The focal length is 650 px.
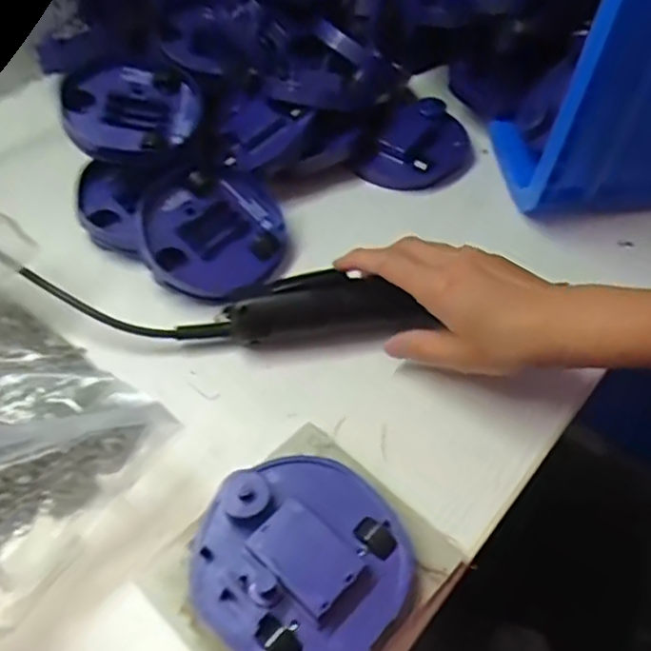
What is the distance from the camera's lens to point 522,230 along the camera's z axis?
0.535m

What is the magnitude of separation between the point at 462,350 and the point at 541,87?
11.73 inches

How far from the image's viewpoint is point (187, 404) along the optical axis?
0.426 meters

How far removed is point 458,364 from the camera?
39.5 centimetres

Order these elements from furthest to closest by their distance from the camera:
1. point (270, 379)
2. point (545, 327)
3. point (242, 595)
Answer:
point (270, 379) > point (545, 327) > point (242, 595)

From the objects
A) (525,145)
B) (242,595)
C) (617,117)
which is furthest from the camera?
(617,117)

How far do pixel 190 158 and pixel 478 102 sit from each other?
0.854 ft

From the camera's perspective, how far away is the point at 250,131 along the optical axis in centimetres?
52.2

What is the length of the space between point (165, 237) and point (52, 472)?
0.181m

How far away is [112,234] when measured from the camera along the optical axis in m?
0.485

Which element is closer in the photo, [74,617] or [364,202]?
[74,617]

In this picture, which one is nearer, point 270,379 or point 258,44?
point 270,379

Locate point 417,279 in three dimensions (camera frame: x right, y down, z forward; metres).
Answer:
(0.055, -0.028, 0.392)

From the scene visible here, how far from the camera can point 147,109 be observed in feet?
1.751

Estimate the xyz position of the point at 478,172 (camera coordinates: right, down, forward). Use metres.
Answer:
(0.130, -0.130, 0.554)

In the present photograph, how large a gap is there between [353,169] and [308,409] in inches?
9.31

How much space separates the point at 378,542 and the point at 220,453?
0.397 ft

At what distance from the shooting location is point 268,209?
0.504 m

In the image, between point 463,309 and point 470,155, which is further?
point 470,155

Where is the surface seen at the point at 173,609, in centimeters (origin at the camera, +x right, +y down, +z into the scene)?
(-7.9, 14.8, 33.8)

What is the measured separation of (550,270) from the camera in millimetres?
547

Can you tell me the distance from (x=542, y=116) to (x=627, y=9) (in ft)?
0.307

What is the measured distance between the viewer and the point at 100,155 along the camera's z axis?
19.74 inches
